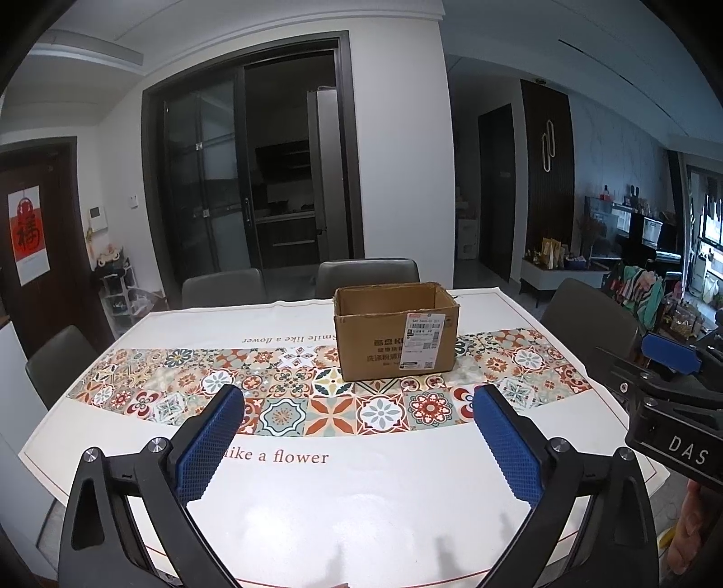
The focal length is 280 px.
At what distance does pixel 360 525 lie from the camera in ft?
0.929

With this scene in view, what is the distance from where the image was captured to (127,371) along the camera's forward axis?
59.3cm

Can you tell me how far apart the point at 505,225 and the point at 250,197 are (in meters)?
2.781

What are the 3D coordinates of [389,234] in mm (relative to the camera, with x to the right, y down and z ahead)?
(196, -453, 1686)

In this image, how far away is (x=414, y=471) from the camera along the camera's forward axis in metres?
0.357

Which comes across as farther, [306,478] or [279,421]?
[279,421]

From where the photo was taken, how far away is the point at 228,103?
136.3 centimetres

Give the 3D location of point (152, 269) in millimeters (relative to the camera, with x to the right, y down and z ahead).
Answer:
(-1600, -299, 1721)

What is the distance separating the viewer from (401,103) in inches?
52.07

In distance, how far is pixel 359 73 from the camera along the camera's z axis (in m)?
1.231

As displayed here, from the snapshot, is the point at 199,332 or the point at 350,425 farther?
the point at 199,332

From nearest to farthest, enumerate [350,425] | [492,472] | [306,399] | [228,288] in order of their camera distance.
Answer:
[492,472] < [350,425] < [306,399] < [228,288]

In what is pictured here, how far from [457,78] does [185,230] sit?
367.2cm

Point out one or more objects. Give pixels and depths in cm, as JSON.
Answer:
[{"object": "open brown cardboard box", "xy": [396, 333], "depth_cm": 51.1}, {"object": "table", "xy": [316, 498], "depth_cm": 32.4}]

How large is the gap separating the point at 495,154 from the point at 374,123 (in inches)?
88.91

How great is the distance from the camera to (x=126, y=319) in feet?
5.254

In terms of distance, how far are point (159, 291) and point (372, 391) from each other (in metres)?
2.062

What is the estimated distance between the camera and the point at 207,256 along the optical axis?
1.840 metres
